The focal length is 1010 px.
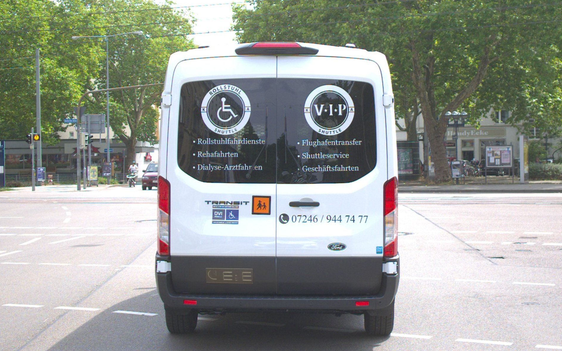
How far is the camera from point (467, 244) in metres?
17.3

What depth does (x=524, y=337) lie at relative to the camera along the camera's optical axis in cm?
899

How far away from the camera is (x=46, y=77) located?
6916 centimetres

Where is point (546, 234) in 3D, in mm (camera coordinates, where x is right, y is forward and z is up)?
(4796, 18324, -1060)

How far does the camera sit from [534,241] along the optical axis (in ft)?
56.7

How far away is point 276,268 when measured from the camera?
7.64m

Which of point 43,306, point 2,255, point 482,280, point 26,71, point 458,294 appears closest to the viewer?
point 43,306

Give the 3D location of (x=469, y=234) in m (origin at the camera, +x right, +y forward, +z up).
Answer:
(3.50, 18.86, -1.08)

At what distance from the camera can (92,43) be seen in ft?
250

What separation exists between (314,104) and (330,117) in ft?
0.51

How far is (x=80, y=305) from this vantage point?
35.6 ft

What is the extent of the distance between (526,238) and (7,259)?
888 centimetres

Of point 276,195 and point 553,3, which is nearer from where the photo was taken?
point 276,195

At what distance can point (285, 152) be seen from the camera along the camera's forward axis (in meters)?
7.75

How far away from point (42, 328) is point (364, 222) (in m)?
3.40

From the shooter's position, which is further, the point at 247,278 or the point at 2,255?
the point at 2,255

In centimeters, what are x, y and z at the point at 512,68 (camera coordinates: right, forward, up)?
(1436, 6300, 662)

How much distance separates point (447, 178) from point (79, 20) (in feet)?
110

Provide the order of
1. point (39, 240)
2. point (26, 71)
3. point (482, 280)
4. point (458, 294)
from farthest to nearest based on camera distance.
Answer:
1. point (26, 71)
2. point (39, 240)
3. point (482, 280)
4. point (458, 294)

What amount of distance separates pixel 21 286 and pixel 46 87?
192 ft

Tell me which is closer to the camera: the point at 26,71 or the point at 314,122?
the point at 314,122

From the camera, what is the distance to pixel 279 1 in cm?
5457

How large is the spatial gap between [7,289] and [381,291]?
6128 millimetres
